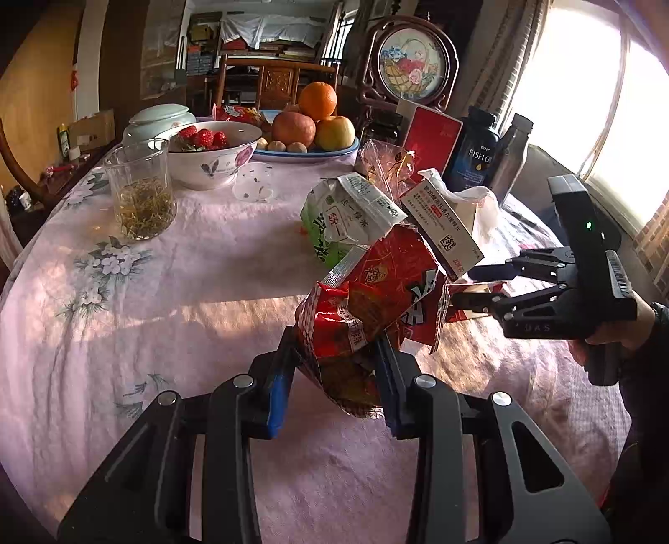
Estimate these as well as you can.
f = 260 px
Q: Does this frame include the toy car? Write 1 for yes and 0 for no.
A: 0
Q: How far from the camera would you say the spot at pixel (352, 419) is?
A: 13.5 cm
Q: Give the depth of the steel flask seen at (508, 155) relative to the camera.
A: 37.7 cm
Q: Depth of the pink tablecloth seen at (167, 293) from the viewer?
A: 16.8 cm
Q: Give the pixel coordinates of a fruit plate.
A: (310, 126)
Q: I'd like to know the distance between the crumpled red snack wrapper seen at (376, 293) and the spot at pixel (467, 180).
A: 40.2 cm
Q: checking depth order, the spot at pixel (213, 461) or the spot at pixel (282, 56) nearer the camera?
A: The spot at pixel (213, 461)
